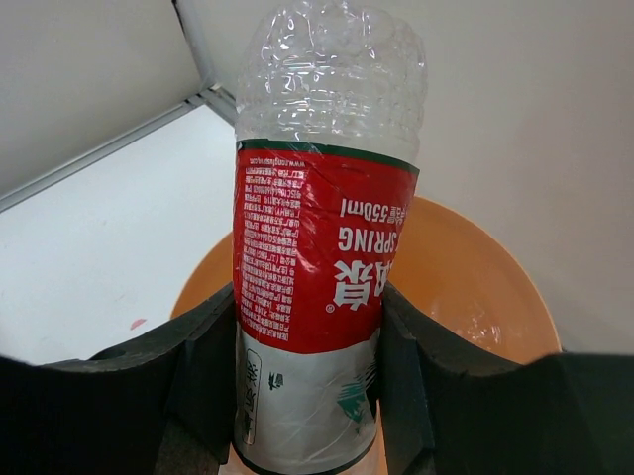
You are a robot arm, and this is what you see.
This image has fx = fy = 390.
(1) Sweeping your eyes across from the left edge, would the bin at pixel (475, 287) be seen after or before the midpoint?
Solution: after
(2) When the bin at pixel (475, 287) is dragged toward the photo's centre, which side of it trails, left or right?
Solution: right
